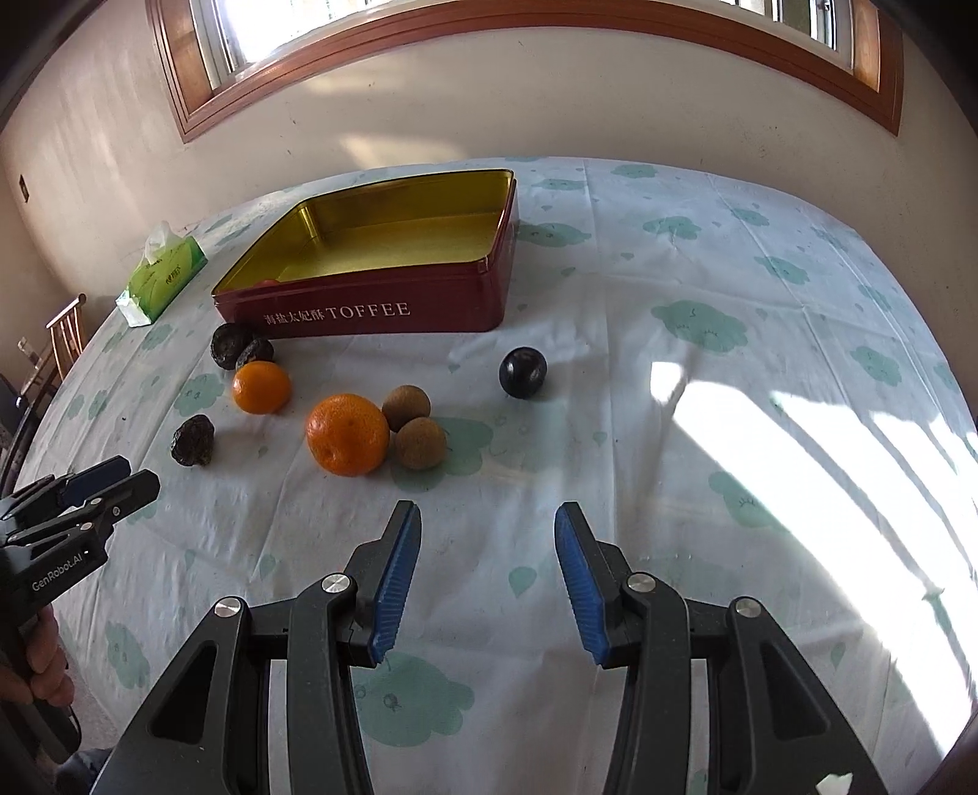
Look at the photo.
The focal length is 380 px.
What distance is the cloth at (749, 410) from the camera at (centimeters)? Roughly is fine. The cloth at (749, 410) sits about 18 cm away.
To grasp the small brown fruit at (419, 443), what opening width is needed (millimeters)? Roughly 24 mm.
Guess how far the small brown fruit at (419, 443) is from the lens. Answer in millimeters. Around 170 mm.
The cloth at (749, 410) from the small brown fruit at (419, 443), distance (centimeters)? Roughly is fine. Close to 18 cm.
